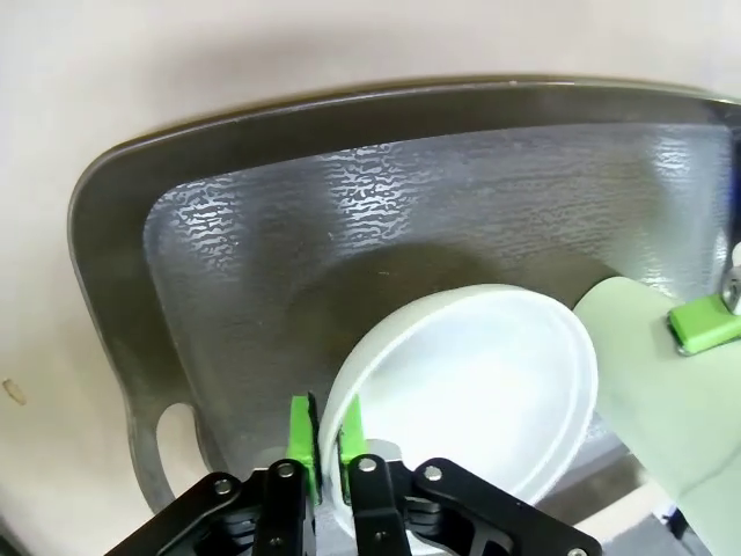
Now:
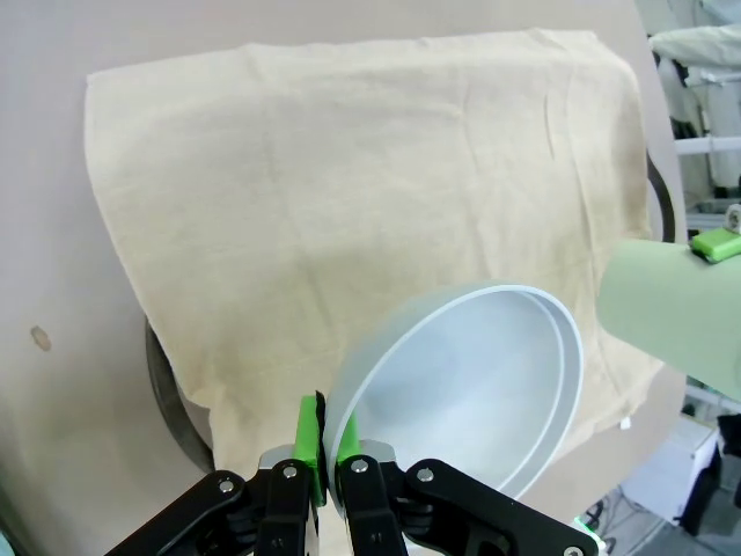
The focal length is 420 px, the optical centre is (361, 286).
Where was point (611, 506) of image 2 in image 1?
hidden
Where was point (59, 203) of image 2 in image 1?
[14, 239]
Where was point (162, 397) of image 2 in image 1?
[152, 499]
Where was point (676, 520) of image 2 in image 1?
[665, 519]
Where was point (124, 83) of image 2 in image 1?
[90, 67]
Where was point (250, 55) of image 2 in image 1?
[286, 24]
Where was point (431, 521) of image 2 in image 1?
on the gripper
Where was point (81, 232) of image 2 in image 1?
[44, 279]
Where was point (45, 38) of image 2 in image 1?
out of view
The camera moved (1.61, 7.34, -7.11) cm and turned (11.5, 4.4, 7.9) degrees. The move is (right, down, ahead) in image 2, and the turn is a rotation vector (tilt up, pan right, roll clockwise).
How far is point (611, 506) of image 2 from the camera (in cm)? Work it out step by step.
In image 1: hidden, so can't triangulate
Estimated depth ~ 189.7 cm
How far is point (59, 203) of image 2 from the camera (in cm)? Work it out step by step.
In image 1: (14, 239)
Lens distortion: too large to triangulate
Estimated depth ~ 19.0 cm
